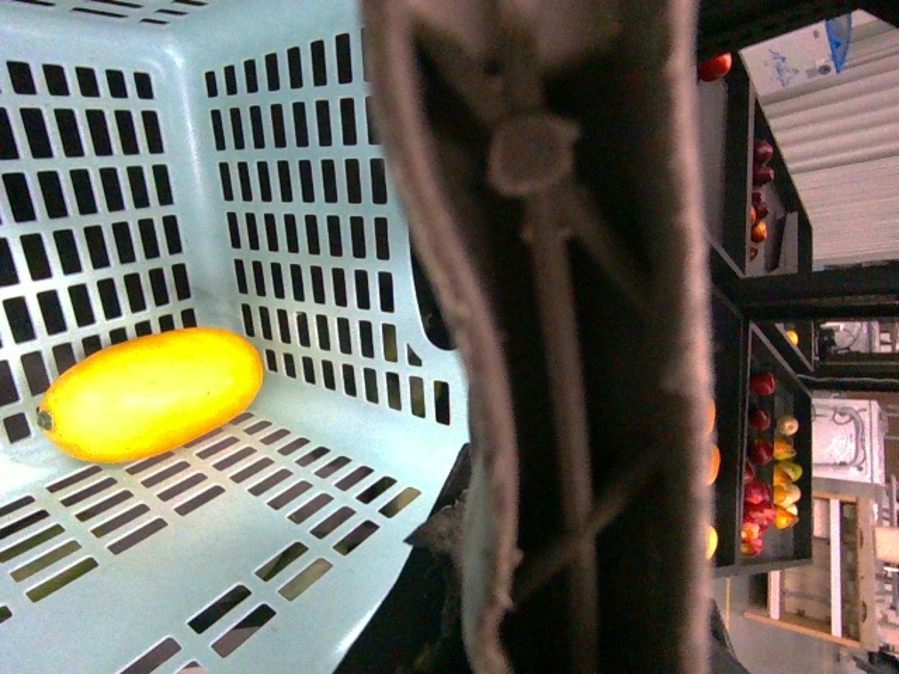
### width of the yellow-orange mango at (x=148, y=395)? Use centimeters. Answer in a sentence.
Measured across, the yellow-orange mango at (x=148, y=395) comes to 5.9 centimeters.

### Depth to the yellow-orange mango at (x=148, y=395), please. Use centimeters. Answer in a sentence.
The distance from the camera to the yellow-orange mango at (x=148, y=395) is 26.7 centimeters.

